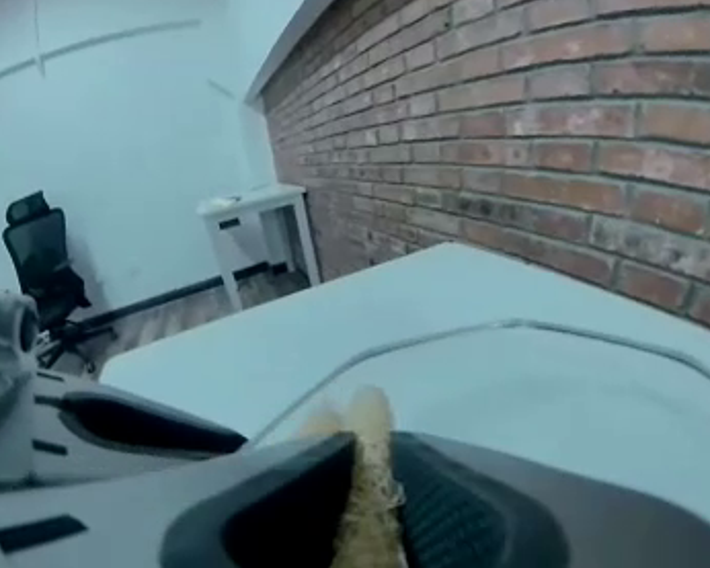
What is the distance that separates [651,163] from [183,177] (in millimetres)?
2528

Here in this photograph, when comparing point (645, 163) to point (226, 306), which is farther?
point (226, 306)

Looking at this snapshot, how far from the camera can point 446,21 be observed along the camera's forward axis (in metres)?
0.511

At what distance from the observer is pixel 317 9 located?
804 millimetres

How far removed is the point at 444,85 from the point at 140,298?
2.612 meters

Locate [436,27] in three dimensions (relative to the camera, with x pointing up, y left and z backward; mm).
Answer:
(554, -167, -540)

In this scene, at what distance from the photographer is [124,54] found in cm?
161.0

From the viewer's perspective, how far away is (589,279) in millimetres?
436

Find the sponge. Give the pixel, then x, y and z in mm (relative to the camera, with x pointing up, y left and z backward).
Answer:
[368, 458], at (-64, -4, -106)

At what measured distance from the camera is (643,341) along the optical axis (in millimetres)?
235

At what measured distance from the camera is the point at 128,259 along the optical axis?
2131 mm

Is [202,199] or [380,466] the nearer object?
[380,466]

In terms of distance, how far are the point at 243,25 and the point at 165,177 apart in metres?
1.190

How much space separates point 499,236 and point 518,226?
56 mm

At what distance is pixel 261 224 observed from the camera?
2389 mm

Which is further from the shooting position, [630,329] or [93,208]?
[93,208]

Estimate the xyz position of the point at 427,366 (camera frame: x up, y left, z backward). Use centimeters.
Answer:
(-7.6, -6.7, -27.6)

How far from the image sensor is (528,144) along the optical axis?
1.526 feet
